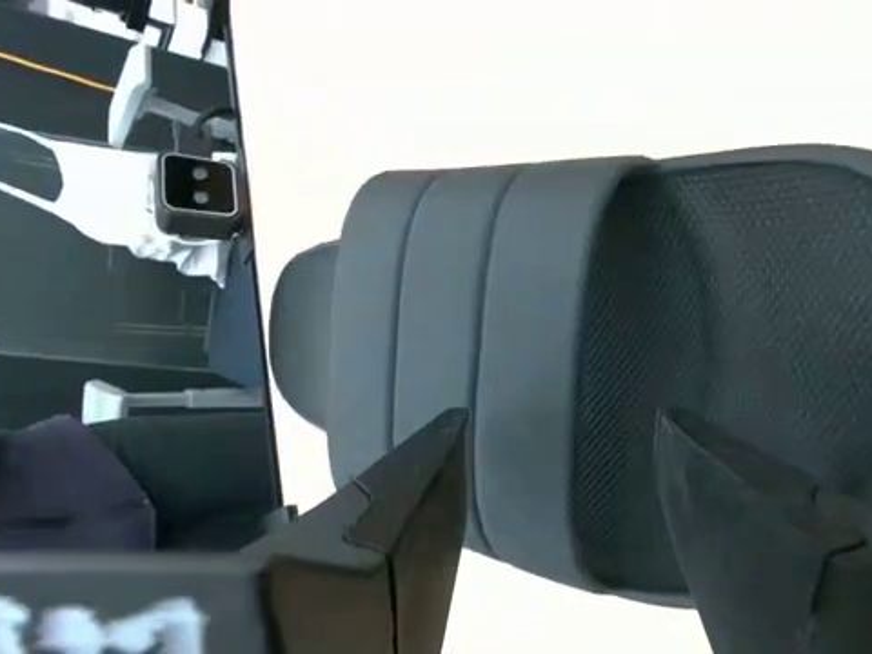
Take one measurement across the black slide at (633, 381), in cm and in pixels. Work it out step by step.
True size ~ 8.3 cm
Edges: (619, 159), (648, 600)
Apparent size = sqrt((648 - 619)**2 + (600 - 159)**2) = 442 px
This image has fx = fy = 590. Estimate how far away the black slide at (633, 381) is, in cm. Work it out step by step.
Depth = focal length * true size / apparent size = 590 * 8.3 / 442 = 11.1 cm
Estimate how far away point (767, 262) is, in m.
0.10
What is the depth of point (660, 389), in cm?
10.9
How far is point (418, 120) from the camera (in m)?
0.23
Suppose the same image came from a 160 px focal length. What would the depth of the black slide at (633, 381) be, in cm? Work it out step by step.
Depth = focal length * true size / apparent size = 160 * 8.3 / 442 = 3.0 cm
